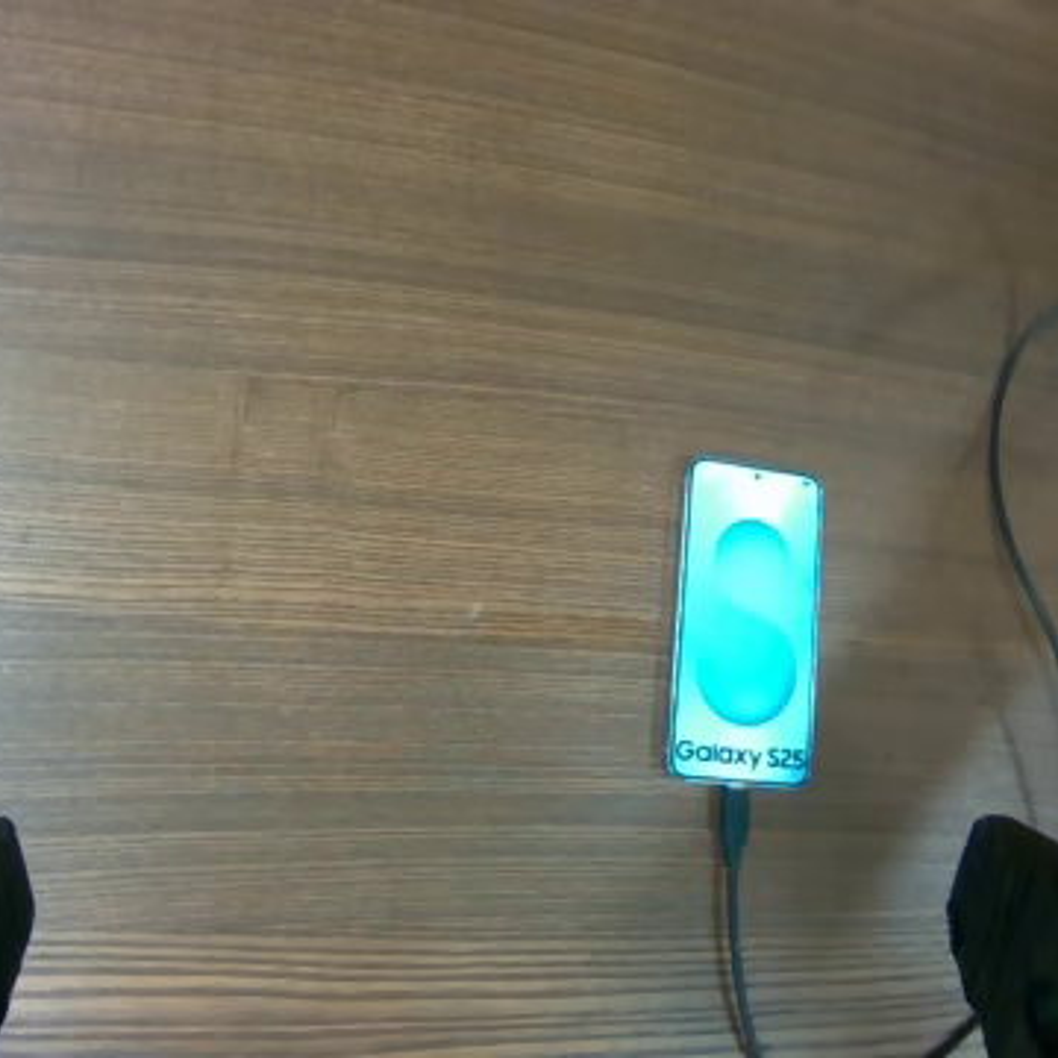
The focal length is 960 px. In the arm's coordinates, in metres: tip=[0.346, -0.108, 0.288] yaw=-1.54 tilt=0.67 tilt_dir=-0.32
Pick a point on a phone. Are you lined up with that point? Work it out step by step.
Phone: at (742, 730)
Where the gripper would land if it went straight down: (297, 733)
Error right in the image ≈ 0.196 m
Error up in the image ≈ 0.001 m
Image right, in the arm's axes = (cos(yaw), sin(yaw)) = (cos(-1.54), sin(-1.54)) = (0.031, -1.000)
Image up, in the arm's axes = (-sin(yaw), cos(yaw)) = (1.000, 0.031)
Move = error right * image right + error up * image up = 0.196 * (0.031, -1.000) + 0.001 * (1.000, 0.031) = (0.007, -0.196) m
Goal = tip + move = (0.346, -0.108) + (0.007, -0.196) = (0.353, -0.304) m
Distance to move = sqrt(0.007^2 + (-0.196)^2) = 0.196 m
Lined up (within 0.02 m)? 0.196 >= 0.02, so no
